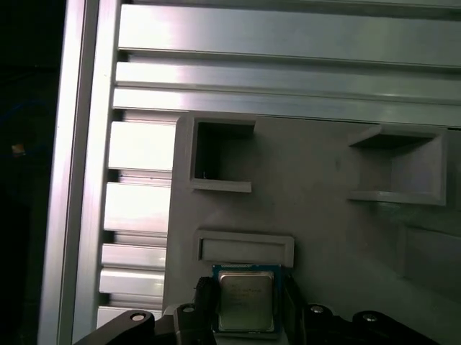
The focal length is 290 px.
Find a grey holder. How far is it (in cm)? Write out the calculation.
Location: (402, 159)
Endpoints: (360, 164), (445, 165)
Apparent span = √((445 - 360)² + (165 - 164)²) = 85 px
True span ≈ 4.7 cm
Depth = focal length × true span / apparent span = 290 × 4.7 / 85 = 16.0 cm
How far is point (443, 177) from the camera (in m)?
0.136
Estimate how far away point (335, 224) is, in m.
0.175
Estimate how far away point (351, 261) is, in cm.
17.4
